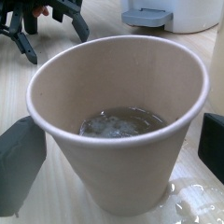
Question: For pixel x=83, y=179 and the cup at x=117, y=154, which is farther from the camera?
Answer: Pixel x=83, y=179.

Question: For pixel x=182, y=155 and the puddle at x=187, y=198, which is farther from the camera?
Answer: Pixel x=182, y=155.

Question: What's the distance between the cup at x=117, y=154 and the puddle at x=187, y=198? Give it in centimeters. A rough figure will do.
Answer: 8 cm.

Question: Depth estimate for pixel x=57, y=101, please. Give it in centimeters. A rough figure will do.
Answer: 9 cm.

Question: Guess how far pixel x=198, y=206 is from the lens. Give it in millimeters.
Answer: 119 mm.

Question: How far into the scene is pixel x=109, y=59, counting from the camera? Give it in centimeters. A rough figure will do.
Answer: 12 cm.

